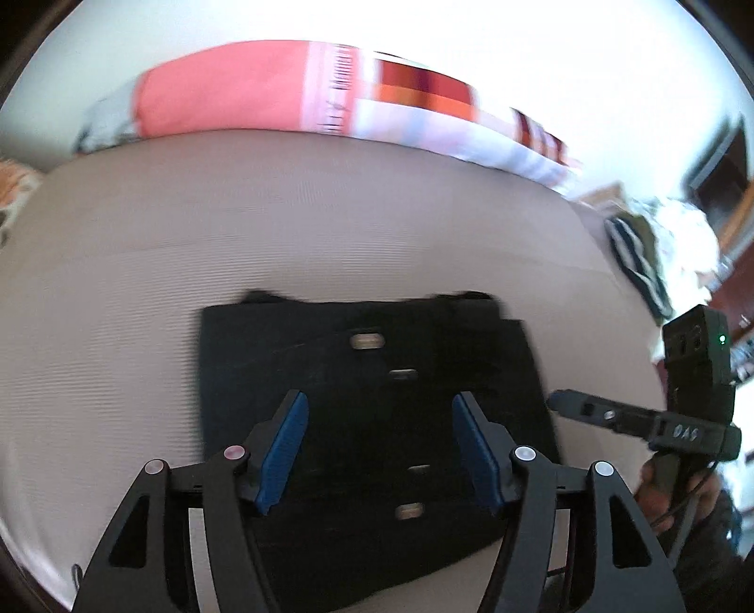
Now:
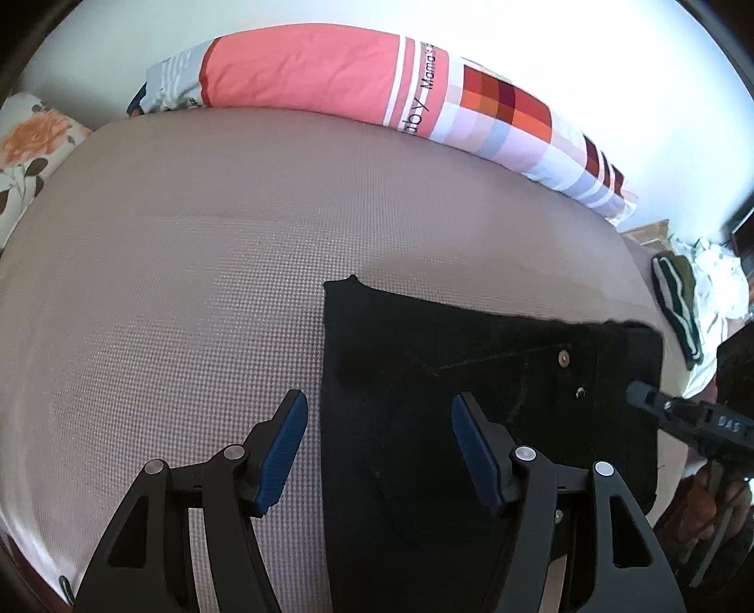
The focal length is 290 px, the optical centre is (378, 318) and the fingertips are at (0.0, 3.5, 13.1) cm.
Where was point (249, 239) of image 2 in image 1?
[191, 263]
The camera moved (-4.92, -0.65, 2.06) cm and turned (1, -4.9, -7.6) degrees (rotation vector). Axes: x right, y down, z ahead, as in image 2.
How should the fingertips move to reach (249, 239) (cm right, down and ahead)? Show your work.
In image 1: (191, 263)
Lens distortion: too large to triangulate
Depth by eye: about 21.7 cm
Right of the camera: about -10.7 cm
Down from the camera: about -6.5 cm
Offset = (right, down, depth) - fingertips = (-10.7, -6.5, 21.7) - (0.0, 3.5, 13.1) = (-10.7, -10.0, 8.6) cm
If I closed now, would that point be between the fingertips? no
